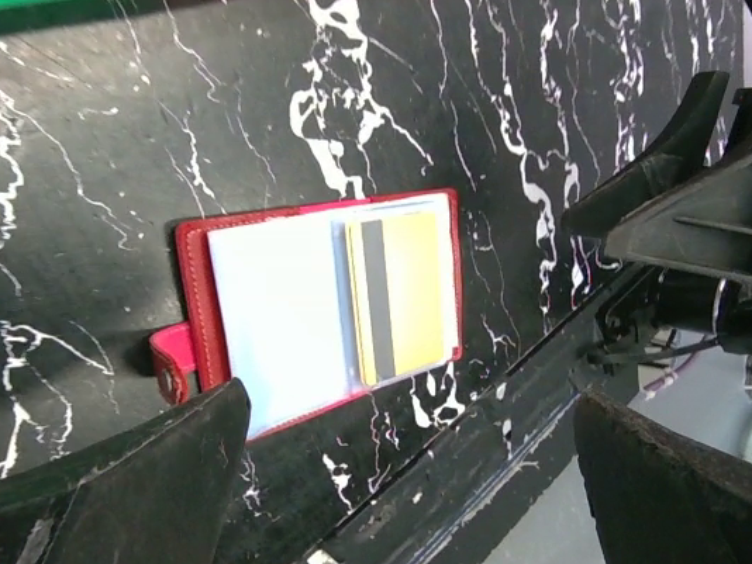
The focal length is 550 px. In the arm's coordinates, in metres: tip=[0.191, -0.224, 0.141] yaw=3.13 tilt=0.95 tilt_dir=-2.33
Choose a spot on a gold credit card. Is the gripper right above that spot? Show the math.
Gold credit card: pixel (393, 251)
Spot straight below the gripper: (221, 320)
Offset right in the picture ≈ 0.093 m
Offset up in the picture ≈ 0.023 m
Picture right, in the arm's axes = (cos(yaw), sin(yaw)) = (cos(3.13), sin(3.13)) = (-1.000, 0.012)
Picture up, in the arm's axes = (-sin(yaw), cos(yaw)) = (-0.012, -1.000)
Move = offset right * picture right + offset up * picture up = 0.093 * (-1.000, 0.012) + 0.023 * (-0.012, -1.000) = (-0.093, -0.022) m
New position = tip + move = (0.191, -0.224) + (-0.093, -0.022) = (0.098, -0.246) m
Distance to move = sqrt((-0.093)^2 + (-0.022)^2) = 0.096 m
Lined up (within 0.02 m)? 0.096 >= 0.02, so no
